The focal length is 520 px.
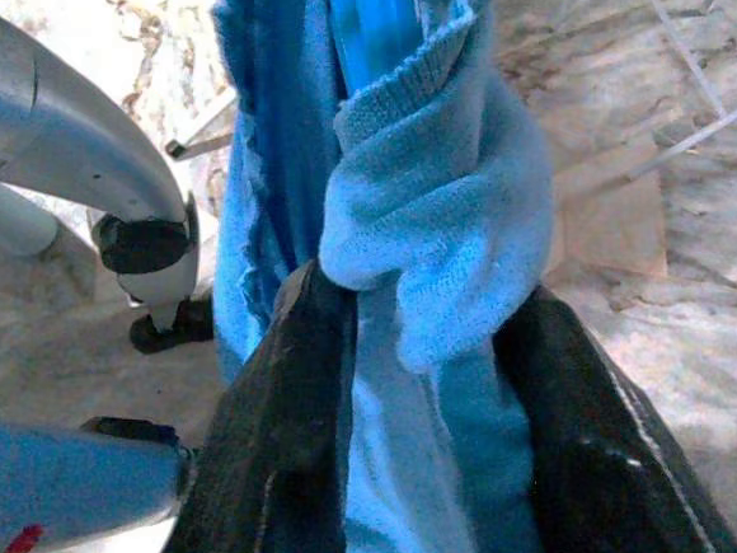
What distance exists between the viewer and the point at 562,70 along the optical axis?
109.6 cm

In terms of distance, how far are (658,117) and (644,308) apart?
446 mm

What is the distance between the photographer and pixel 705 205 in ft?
3.304

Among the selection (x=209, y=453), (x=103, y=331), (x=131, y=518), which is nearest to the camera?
(x=209, y=453)

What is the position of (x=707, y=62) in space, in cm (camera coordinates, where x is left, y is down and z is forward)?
(-76.7, -48.4, 113.4)

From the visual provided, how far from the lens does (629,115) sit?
42.13 inches

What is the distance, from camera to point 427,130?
6.5 centimetres

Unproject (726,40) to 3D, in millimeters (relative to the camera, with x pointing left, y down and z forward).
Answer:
(-829, -548, 1160)

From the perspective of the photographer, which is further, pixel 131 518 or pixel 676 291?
pixel 676 291

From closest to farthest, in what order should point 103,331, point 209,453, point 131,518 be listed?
point 209,453 < point 131,518 < point 103,331

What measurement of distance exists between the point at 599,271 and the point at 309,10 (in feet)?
3.082

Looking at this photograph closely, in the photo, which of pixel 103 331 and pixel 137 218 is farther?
pixel 103 331

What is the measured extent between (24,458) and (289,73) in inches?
12.27

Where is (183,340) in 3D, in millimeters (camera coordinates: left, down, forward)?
(293, 101, 817)

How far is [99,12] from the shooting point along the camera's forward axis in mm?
1047

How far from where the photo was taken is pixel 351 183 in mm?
70

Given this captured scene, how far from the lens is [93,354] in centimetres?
82.8

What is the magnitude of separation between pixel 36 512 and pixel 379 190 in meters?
0.348

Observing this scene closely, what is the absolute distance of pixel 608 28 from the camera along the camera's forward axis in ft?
3.804

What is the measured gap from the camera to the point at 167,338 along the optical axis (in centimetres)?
80.4

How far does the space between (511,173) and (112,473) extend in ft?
1.287

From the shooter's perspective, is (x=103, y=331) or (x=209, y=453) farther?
(x=103, y=331)

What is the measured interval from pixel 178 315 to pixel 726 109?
1192 mm
